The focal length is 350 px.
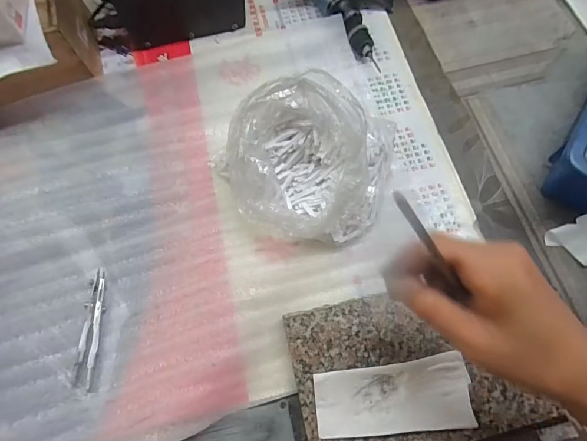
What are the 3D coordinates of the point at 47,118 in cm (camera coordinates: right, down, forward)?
(-30.8, -12.8, 44.0)

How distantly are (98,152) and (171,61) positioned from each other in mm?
159

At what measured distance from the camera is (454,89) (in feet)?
1.49

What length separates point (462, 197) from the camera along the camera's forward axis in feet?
1.30

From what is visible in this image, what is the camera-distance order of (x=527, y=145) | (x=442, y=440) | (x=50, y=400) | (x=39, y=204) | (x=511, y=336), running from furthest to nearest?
(x=527, y=145) > (x=39, y=204) > (x=50, y=400) > (x=442, y=440) > (x=511, y=336)

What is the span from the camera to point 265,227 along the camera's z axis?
1.109ft

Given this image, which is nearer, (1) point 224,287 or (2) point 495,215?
(1) point 224,287

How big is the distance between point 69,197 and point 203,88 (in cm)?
20.6

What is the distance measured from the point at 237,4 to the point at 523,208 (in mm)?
430

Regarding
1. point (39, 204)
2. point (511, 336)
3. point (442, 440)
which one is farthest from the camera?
point (39, 204)

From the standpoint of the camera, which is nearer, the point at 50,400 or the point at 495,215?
the point at 50,400

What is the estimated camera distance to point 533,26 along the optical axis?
1.614 ft

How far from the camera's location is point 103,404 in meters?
0.32

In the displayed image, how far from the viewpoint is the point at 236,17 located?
0.47 meters

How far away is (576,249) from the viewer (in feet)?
1.22

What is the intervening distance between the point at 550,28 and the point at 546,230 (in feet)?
1.01

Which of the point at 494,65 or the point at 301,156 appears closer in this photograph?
the point at 301,156

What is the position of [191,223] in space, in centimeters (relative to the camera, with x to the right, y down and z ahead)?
(-11.2, 0.4, 38.4)

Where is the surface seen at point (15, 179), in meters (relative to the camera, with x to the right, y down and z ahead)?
(-0.309, -0.045, 0.390)

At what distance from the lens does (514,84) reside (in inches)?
17.97

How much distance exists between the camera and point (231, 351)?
326 millimetres

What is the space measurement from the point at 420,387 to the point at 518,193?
0.25 m

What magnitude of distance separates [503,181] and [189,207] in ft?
1.19
